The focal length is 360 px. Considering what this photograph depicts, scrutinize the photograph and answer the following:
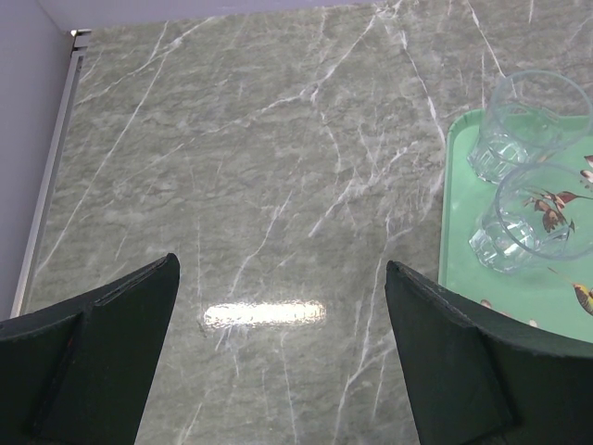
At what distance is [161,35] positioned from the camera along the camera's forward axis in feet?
1.675

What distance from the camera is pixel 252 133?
441mm

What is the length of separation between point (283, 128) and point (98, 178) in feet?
0.768

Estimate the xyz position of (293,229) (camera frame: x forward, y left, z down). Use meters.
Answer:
(0.395, 0.002, 0.005)

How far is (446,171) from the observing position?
39.8 cm

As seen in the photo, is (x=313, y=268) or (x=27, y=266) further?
(x=27, y=266)

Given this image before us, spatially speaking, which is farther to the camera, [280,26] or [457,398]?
[280,26]

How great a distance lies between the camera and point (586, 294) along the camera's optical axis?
1.124 ft

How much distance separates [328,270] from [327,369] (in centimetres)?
9.6

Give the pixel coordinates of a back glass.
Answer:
[528, 125]

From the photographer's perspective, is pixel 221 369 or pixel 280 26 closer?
pixel 221 369

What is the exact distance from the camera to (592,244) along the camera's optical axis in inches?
14.07

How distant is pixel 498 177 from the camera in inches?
15.15

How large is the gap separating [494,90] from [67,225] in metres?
0.535

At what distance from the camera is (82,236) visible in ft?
1.359

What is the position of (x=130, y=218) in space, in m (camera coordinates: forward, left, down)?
(0.417, 0.191, -0.008)

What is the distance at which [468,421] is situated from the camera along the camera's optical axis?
78mm

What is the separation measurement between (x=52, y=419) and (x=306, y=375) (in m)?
0.295
